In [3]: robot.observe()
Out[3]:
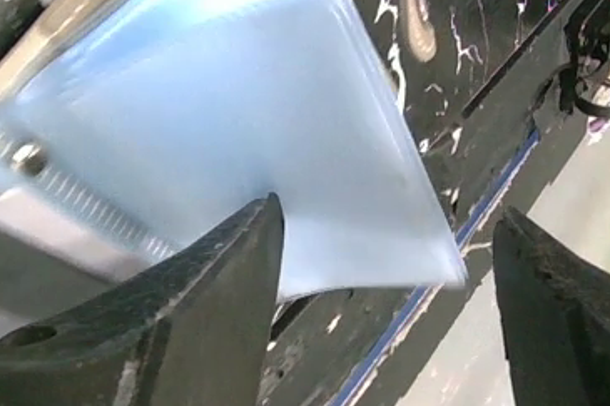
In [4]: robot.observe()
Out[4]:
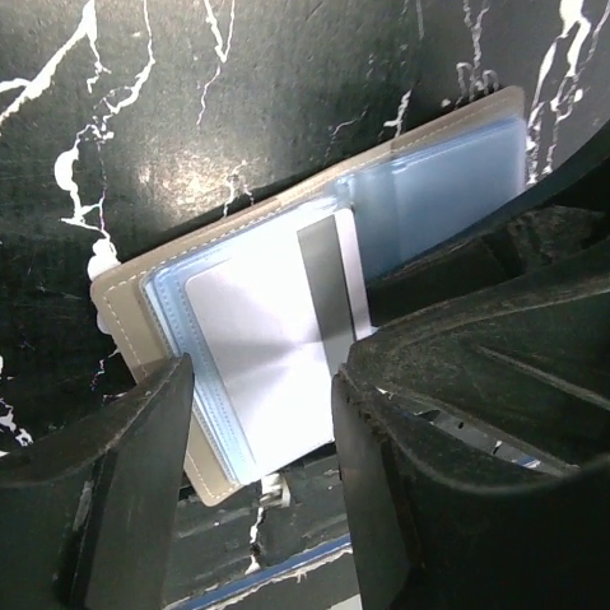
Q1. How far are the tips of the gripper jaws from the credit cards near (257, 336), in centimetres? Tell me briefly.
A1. Looks like 1.1 centimetres.

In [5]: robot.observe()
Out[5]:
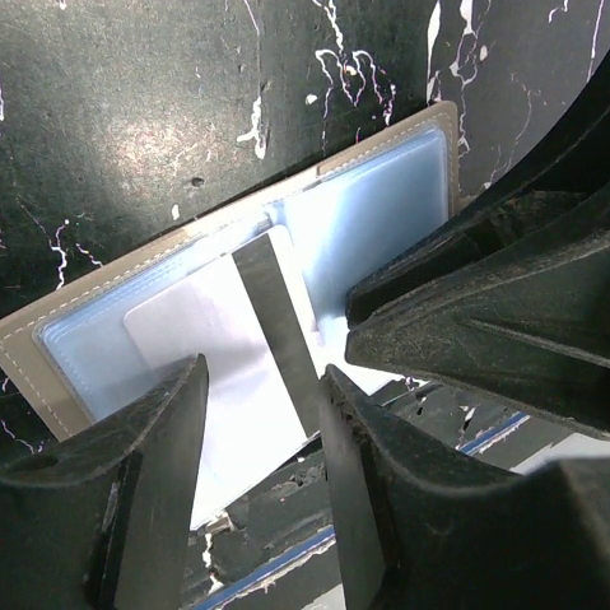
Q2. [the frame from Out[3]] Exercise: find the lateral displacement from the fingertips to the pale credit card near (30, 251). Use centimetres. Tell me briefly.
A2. Around 6.2 centimetres to the left.

